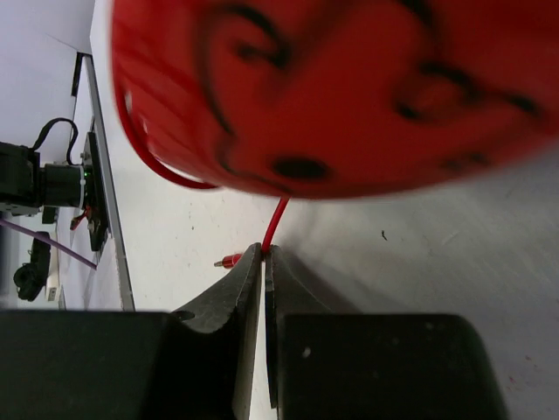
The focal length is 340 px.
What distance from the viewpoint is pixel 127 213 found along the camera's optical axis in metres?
0.363

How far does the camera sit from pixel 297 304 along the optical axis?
3.27 inches

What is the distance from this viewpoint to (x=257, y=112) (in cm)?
6.5

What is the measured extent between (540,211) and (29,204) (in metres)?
0.550

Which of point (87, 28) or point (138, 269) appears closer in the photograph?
point (138, 269)

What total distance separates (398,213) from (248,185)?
0.048 metres

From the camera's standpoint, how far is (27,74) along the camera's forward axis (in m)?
0.652

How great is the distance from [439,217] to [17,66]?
81.0 cm

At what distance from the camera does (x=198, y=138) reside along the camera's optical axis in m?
0.078

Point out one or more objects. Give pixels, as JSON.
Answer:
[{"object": "floppy cable", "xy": [276, 219]}]

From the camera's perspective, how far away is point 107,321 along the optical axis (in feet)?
0.111

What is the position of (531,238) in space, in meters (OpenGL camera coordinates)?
(0.058, -0.005, -0.078)

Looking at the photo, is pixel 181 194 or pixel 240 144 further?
pixel 181 194

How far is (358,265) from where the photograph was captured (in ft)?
0.386

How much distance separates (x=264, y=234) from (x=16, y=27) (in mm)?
707

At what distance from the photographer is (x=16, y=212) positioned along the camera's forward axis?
46.2cm

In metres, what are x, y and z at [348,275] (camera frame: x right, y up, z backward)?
(0.024, -0.021, -0.121)
